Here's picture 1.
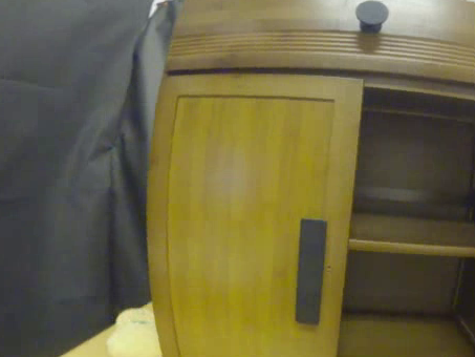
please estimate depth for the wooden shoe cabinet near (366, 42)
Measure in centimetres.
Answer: About 38.9cm.
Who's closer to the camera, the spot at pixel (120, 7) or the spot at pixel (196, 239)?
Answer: The spot at pixel (196, 239).
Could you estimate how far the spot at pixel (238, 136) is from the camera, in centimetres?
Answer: About 43.8cm.
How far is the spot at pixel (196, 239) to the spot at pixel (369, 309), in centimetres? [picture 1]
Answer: About 51.3cm.
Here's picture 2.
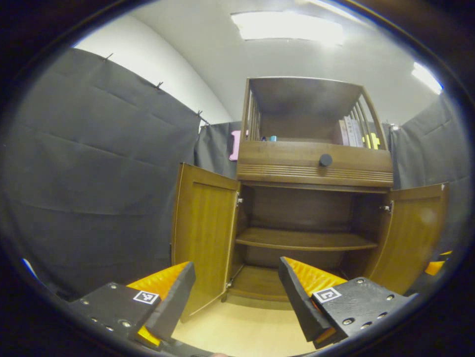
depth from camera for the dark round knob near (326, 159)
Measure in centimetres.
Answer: About 42.8cm.
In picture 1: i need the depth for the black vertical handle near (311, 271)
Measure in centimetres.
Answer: About 39.3cm.
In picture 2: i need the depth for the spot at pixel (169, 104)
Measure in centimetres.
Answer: About 120.1cm.
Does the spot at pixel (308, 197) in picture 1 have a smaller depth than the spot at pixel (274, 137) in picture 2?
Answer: Yes.
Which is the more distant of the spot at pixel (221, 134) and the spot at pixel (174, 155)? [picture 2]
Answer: The spot at pixel (221, 134).
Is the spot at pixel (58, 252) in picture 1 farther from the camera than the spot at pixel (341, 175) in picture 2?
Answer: Yes.
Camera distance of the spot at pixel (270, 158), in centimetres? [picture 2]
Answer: About 52.7cm.
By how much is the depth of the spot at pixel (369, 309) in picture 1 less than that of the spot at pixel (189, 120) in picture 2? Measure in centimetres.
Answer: 71.9cm.
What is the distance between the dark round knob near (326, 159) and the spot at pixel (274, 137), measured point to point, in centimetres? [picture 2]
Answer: About 41.4cm.
